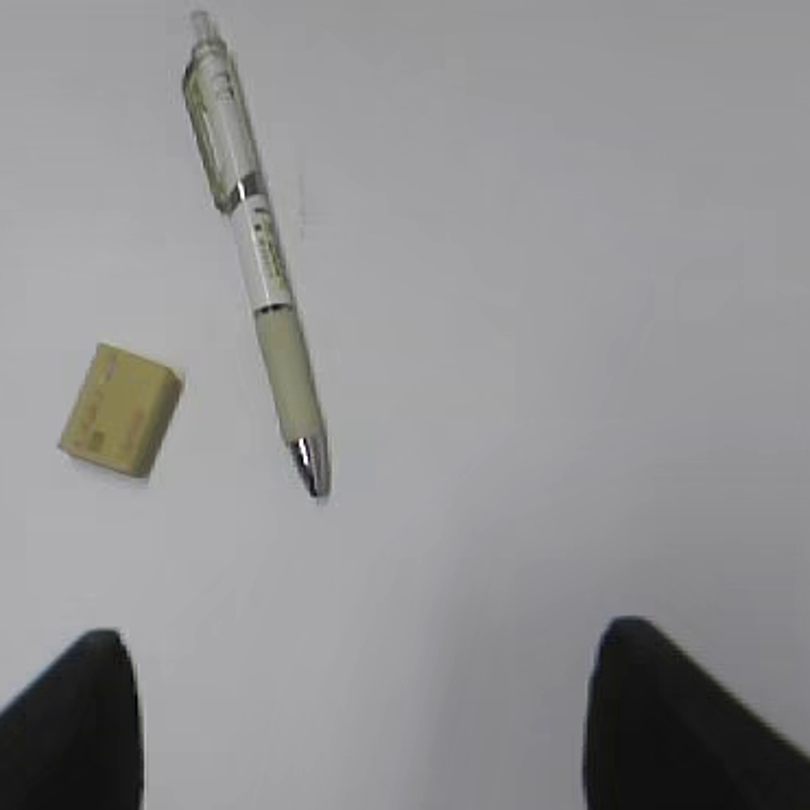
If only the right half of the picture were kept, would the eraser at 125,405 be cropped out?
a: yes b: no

a

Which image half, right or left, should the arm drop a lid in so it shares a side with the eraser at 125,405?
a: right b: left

b

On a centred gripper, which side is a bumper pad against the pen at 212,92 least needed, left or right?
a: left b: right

b

